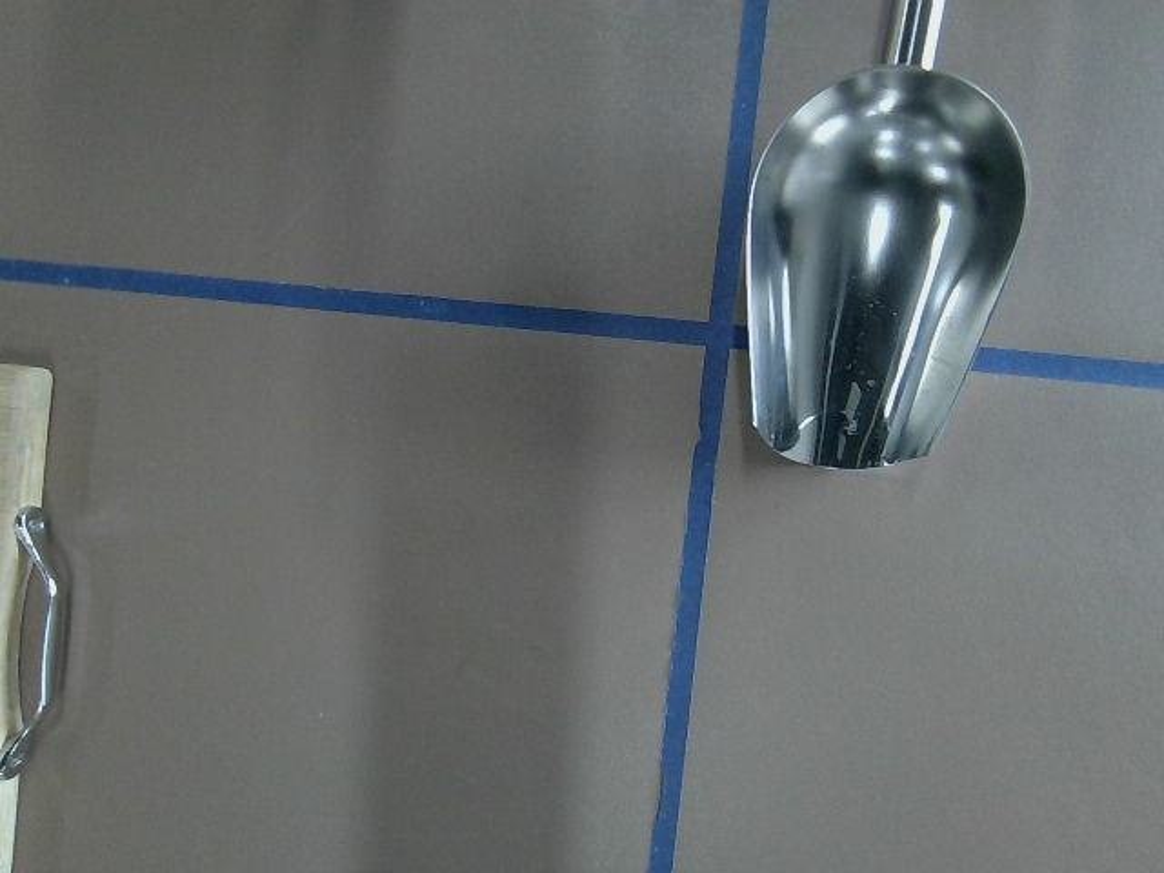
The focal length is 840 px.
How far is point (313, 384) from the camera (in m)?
0.37
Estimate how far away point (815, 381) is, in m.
0.33
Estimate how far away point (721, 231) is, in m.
0.35
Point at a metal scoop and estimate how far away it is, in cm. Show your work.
Location: (886, 255)
Edge pixels: (746, 219), (1015, 248)
Apparent size = √((1015 − 746)² + (248 − 219)²) = 271 px
Actual size ≈ 9.7 cm
Distance from the camera = focal length × actual size ÷ apparent size = 840 × 9.7 ÷ 271 = 30.1 cm
